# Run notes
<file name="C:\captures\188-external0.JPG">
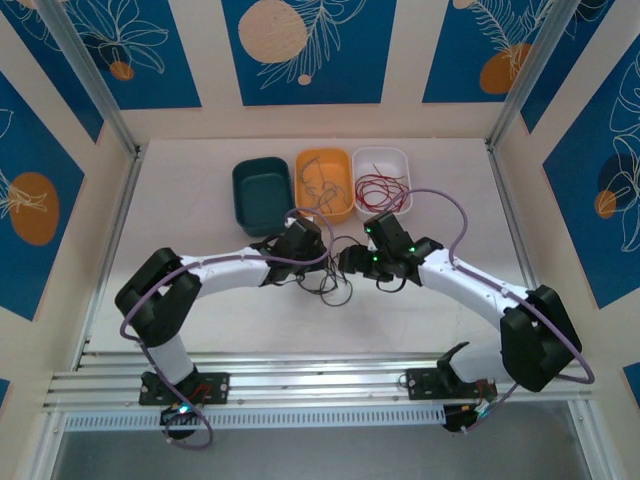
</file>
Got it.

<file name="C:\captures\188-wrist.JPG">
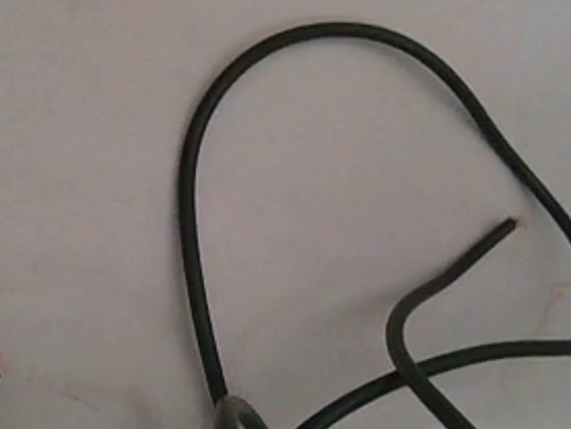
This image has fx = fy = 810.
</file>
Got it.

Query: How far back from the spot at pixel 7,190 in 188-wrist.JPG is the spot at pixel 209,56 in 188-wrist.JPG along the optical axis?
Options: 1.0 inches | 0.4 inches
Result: 1.0 inches
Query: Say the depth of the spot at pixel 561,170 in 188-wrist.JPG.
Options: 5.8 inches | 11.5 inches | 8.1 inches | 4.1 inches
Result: 8.1 inches
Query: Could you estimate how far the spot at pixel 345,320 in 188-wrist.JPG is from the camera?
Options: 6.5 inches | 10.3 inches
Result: 6.5 inches
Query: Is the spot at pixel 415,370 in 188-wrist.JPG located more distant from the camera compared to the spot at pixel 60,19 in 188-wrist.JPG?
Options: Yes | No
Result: Yes
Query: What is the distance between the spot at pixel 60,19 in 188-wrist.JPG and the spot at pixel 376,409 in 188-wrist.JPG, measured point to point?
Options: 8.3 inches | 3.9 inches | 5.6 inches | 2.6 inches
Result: 3.9 inches
